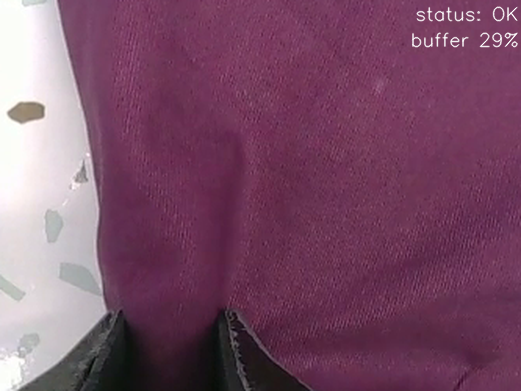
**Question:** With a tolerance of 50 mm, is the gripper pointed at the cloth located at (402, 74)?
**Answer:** No.

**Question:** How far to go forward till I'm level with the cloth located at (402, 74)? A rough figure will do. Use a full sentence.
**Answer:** To be level with the cloth located at (402, 74), the gripper must still advance 57 mm.

